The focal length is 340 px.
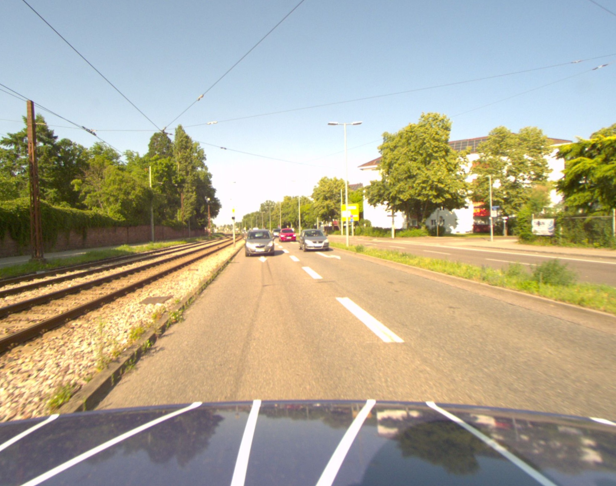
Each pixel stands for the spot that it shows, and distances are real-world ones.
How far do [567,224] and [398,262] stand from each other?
1461 centimetres

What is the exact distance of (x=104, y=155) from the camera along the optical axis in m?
57.4

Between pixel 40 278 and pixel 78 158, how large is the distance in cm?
4671

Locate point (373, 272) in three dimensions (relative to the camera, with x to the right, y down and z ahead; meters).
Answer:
(2.08, 0.99, 11.99)

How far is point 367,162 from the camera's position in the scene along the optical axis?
71426mm

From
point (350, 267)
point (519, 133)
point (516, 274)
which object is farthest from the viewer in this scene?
point (519, 133)

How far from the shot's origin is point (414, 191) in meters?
42.1

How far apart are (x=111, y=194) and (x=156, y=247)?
969 centimetres

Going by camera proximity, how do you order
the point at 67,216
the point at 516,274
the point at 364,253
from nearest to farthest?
the point at 516,274, the point at 364,253, the point at 67,216

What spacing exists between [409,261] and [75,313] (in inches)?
463

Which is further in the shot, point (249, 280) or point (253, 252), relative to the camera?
point (253, 252)

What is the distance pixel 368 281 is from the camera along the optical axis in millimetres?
10248

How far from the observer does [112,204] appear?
3351cm

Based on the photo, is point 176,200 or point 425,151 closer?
point 425,151

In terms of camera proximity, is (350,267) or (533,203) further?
(533,203)

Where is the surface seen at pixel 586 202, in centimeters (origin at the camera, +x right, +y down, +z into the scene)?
(1513, -233, 2132)

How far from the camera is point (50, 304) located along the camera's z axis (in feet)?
23.3

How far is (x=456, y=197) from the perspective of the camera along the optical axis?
45.4 m

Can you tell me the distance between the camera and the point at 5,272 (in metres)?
11.2

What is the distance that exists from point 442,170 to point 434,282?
3351 centimetres

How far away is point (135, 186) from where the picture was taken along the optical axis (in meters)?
34.3

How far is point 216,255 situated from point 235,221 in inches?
295

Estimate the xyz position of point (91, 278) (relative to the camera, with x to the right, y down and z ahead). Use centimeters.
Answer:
(-792, 132, 1126)
